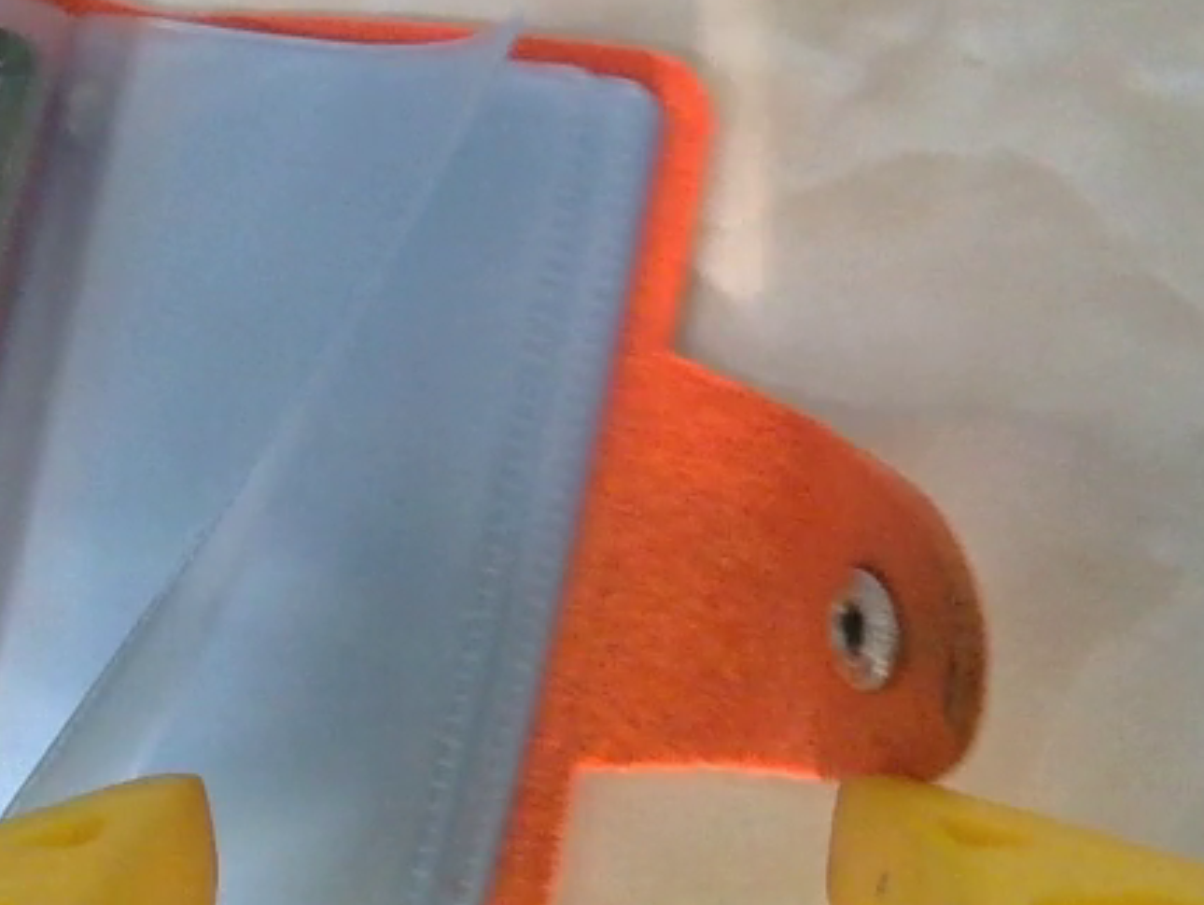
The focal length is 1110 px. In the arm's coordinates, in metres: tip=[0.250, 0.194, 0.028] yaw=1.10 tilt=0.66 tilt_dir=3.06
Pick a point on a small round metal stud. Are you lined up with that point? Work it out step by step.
Small round metal stud: pixel (866, 629)
Spot straight below the gripper: (566, 799)
Error right in the image ≈ 0.029 m
Error up in the image ≈ 0.017 m
Image right, in the arm's axes = (cos(yaw), sin(yaw)) = (cos(1.10), sin(1.10)) = (0.454, 0.891)
Image up, in the arm's axes = (-sin(yaw), cos(yaw)) = (-0.891, 0.454)
Move = error right × image right + error up × image up = 0.029 × (0.454, 0.891) + 0.017 × (-0.891, 0.454) = (-0.002, 0.034) m
Goal = tip + move = (0.250, 0.194) + (-0.002, 0.034) = (0.248, 0.228) m
Length of the move = √((-0.002)² + 0.034²) = 0.034 m
Lined up (within 0.02 m)? 0.034 ≥ 0.02, so no
